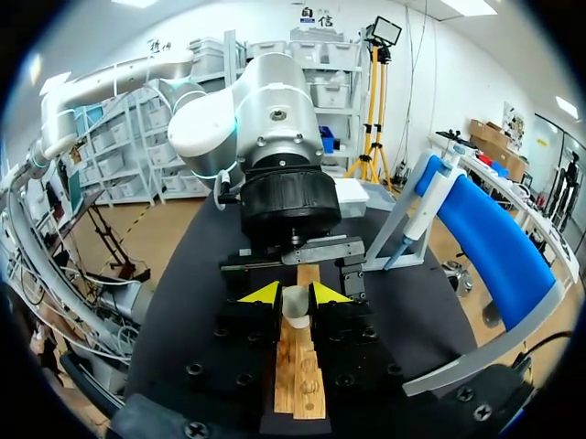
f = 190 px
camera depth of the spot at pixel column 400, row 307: 31 cm
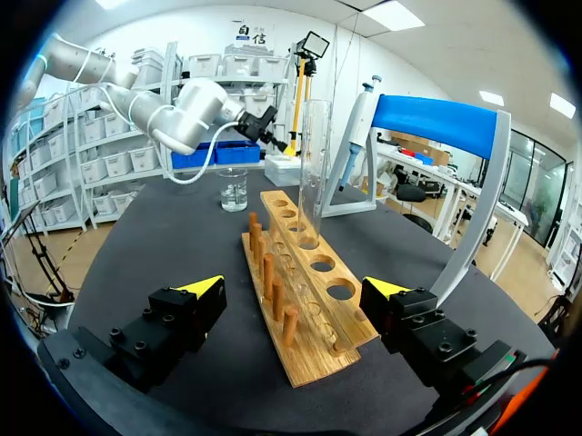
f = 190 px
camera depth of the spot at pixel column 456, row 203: 124 cm
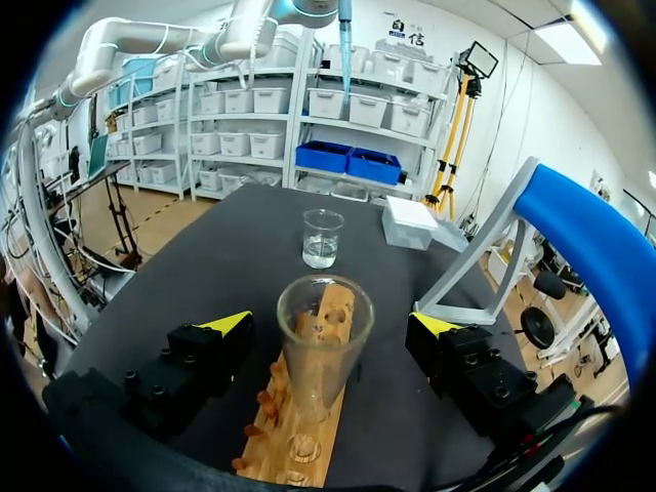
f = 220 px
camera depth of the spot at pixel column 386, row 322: 29 cm
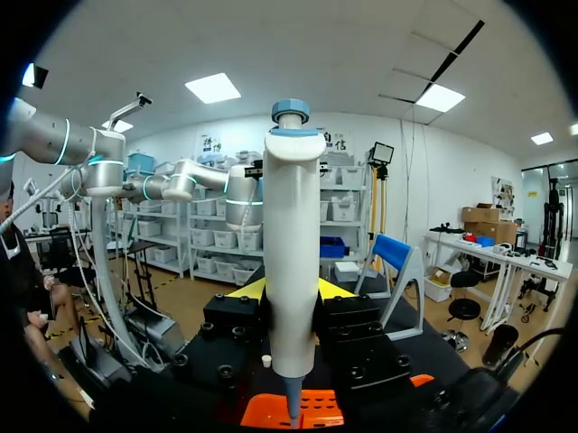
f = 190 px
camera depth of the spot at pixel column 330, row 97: 229 cm
